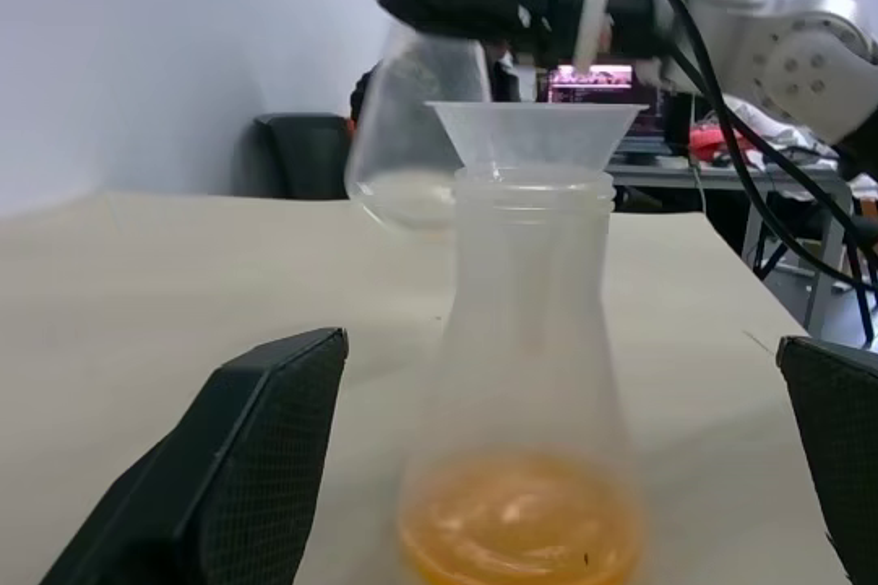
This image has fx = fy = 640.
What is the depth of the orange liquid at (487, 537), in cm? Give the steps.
Physical size ≈ 8.1 cm
Opposite edges: (401, 537), (640, 537)
Size in pixels = 640 − 401 = 239 px
Depth = focal length × physical size ÷ size in pixels = 640 × 8.1 ÷ 239 = 21.7 cm
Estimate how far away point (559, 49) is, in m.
0.292
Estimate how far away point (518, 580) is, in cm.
19.6
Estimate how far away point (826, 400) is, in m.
0.087
